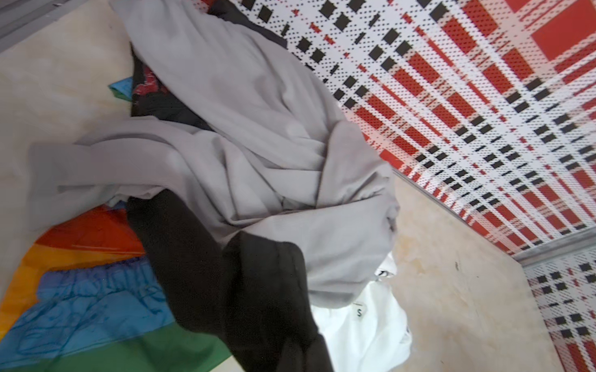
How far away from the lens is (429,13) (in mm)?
437

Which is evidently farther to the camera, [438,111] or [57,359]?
[438,111]

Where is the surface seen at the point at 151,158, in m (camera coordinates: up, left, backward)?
(0.020, 0.116, -0.221)

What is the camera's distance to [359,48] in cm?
49.3

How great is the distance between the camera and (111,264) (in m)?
0.213

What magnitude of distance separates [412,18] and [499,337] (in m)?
0.579

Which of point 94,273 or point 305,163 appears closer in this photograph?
point 94,273

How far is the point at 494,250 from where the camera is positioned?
2.385 ft

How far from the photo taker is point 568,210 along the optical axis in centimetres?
68.4

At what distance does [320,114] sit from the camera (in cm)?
30.6

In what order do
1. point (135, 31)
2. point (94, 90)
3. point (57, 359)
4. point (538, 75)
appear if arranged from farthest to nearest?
1. point (538, 75)
2. point (94, 90)
3. point (135, 31)
4. point (57, 359)

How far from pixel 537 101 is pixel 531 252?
0.512 metres

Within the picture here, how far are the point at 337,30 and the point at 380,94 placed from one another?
0.477ft

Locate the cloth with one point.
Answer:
(246, 292)

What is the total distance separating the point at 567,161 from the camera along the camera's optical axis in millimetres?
589

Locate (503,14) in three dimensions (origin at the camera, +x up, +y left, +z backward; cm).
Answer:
(24.6, -31.5, -42.2)

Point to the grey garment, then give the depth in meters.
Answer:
(246, 124), 0.261 meters

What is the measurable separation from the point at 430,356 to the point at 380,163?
29.3cm

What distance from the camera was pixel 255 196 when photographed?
0.827ft
